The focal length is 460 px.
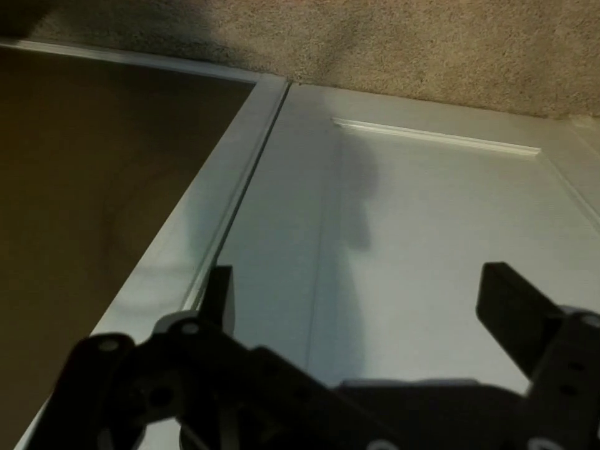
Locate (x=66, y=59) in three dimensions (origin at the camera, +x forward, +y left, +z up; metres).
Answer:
(0.970, 0.507, 0.359)

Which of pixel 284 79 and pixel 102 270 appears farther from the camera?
pixel 284 79

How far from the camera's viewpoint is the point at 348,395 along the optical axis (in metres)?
0.092

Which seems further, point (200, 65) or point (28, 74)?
point (200, 65)

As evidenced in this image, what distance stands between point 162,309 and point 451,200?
45.5 cm

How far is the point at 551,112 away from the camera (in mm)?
1066

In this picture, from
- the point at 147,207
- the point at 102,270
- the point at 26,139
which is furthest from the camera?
the point at 26,139

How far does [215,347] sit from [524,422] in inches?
2.49

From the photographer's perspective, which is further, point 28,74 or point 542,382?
point 28,74

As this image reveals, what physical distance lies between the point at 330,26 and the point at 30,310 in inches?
33.78

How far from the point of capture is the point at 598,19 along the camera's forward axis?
0.965 metres

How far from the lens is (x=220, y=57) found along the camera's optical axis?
1.055 m

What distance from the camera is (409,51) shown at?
1.023 meters

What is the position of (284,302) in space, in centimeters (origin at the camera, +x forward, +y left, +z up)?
(44.5, 1.5, -7.6)

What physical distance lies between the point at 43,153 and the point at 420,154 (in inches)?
23.34

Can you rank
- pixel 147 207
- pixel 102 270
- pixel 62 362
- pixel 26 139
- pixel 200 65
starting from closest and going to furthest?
1. pixel 62 362
2. pixel 102 270
3. pixel 147 207
4. pixel 26 139
5. pixel 200 65

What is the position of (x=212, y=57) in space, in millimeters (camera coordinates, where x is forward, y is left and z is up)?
(1056, 203, 388)

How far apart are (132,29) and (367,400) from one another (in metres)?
1.126

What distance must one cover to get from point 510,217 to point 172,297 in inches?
19.19

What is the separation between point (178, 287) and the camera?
0.426 meters

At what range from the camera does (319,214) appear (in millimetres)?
594

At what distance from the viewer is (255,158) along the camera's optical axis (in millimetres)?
692

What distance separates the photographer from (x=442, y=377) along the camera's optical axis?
40.0 centimetres
